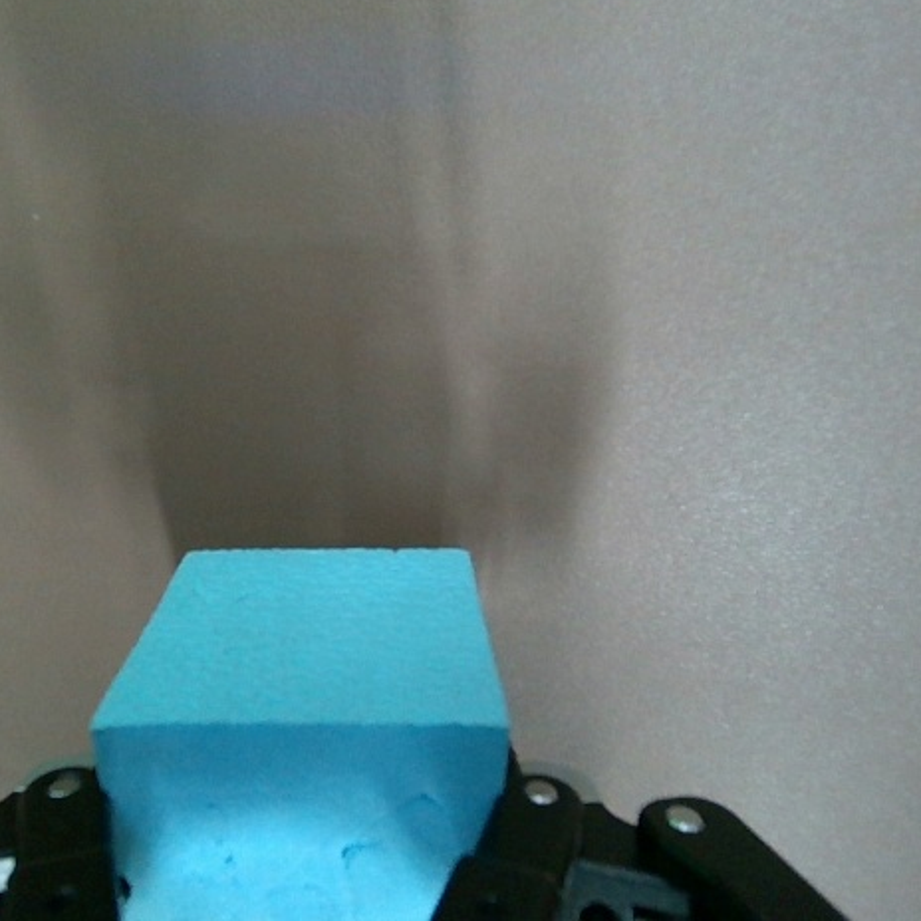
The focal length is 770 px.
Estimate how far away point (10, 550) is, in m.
0.20
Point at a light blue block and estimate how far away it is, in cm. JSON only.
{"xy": [300, 721], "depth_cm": 10.3}
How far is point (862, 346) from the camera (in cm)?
14.3
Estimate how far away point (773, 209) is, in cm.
13.9
